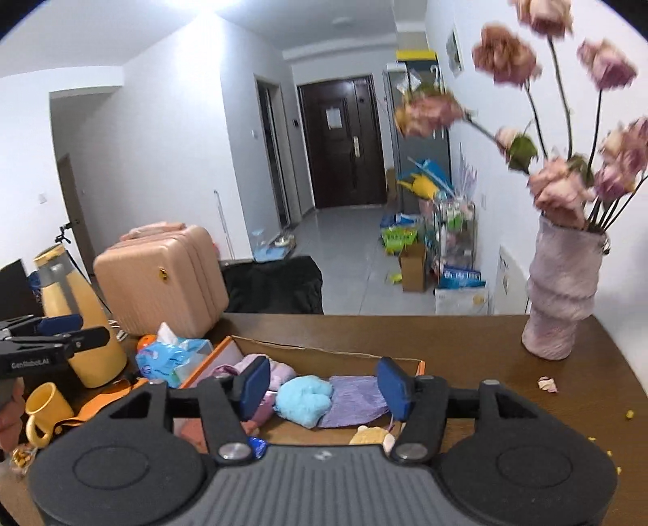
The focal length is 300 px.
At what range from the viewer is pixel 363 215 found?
164.08 inches

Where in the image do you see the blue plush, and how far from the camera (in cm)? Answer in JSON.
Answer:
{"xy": [305, 399], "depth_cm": 40.6}

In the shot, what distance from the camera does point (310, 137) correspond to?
4.276 m

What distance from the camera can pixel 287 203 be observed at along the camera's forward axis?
154.39 inches

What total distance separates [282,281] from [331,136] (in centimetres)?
377.2

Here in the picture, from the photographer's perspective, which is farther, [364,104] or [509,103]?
[364,104]

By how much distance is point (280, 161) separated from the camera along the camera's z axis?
371.0 cm

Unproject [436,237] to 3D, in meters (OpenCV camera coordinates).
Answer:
(0.807, -0.399, 2.068)

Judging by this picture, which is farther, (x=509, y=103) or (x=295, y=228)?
(x=295, y=228)

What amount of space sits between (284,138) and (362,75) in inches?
61.83

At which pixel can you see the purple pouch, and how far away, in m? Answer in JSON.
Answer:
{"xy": [354, 399], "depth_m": 0.392}

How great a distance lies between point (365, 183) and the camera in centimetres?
445.6

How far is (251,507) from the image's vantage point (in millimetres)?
39

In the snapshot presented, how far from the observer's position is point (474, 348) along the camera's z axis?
0.492m

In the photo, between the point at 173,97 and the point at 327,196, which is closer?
the point at 173,97

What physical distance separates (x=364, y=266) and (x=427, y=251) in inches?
23.99

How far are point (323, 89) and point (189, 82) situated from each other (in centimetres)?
237.0

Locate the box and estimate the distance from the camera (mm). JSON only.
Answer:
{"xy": [227, 347], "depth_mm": 495}

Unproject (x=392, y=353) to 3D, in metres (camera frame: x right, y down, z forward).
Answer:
(0.118, 0.109, 0.519)

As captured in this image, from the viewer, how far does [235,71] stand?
2360 mm
